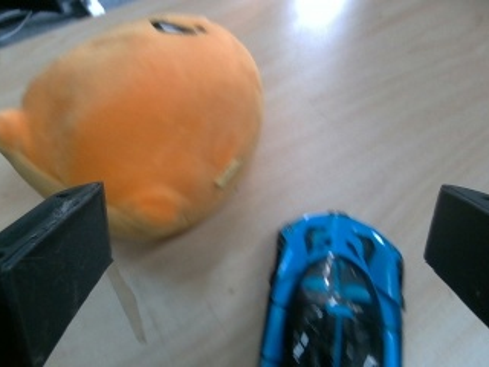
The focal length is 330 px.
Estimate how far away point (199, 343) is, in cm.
17.8
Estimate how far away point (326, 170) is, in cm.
23.4
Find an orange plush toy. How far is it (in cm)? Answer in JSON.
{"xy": [136, 118], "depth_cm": 15.8}
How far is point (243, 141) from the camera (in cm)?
18.5
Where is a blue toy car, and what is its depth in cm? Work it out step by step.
Pixel: (336, 300)
Edges: (271, 289), (401, 289)
Apparent size = 401 - 271 = 130 px
Real size ≈ 6.4 cm
Depth = focal length * real size / apparent size = 330 * 6.4 / 130 = 16.2 cm
